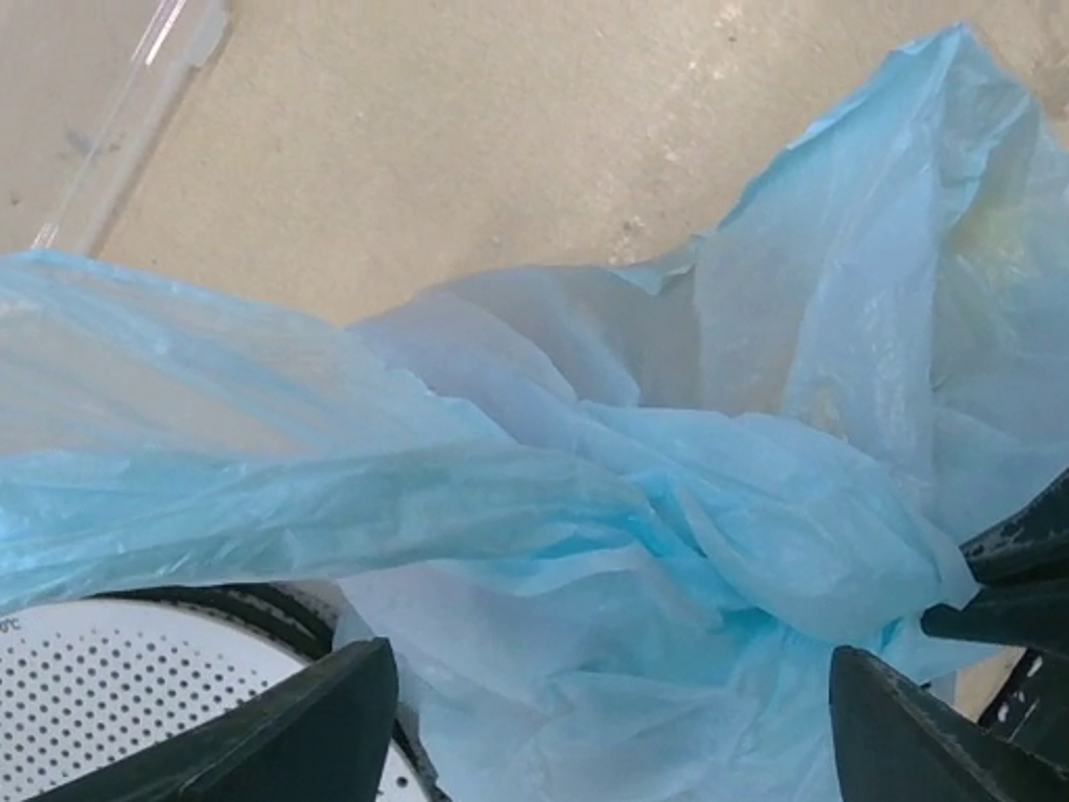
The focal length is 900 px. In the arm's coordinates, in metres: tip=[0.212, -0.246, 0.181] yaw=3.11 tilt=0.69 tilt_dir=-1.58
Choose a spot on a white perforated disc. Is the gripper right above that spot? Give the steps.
White perforated disc: at (38, 694)
Spot straight below the gripper: (615, 629)
Gap right in the image: about -0.170 m
Gap up in the image: about -0.046 m
Image right, in the arm's axes = (cos(yaw), sin(yaw)) = (cos(3.11), sin(3.11)) = (-1.000, 0.032)
Image up, in the arm's axes = (-sin(yaw), cos(yaw)) = (-0.032, -1.000)
Move = gap right * image right + gap up * image up = -0.170 * (-1.000, 0.032) + (-0.046) * (-0.032, -1.000) = (0.171, 0.041) m
Goal = tip + move = (0.212, -0.246) + (0.171, 0.041) = (0.383, -0.205) m
Distance to move = sqrt(0.171^2 + 0.041^2) = 0.176 m
Lined up (within 0.02 m)? 0.176 >= 0.02, so no
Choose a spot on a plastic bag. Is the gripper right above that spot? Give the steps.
Plastic bag: at (635, 479)
Spot straight below the gripper: (615, 629)
Gap right in the image: about 0.003 m
Gap up in the image: about 0.027 m
Image right, in the arm's axes = (cos(yaw), sin(yaw)) = (cos(3.11), sin(3.11)) = (-1.000, 0.032)
Image up, in the arm's axes = (-sin(yaw), cos(yaw)) = (-0.032, -1.000)
Move = gap right * image right + gap up * image up = 0.003 * (-1.000, 0.032) + 0.027 * (-0.032, -1.000) = (-0.004, -0.027) m
Goal = tip + move = (0.212, -0.246) + (-0.004, -0.027) = (0.208, -0.273) m
Distance to move = sqrt((-0.004)^2 + (-0.027)^2) = 0.027 m
Lined up (within 0.02 m)? 0.027 >= 0.02, so no
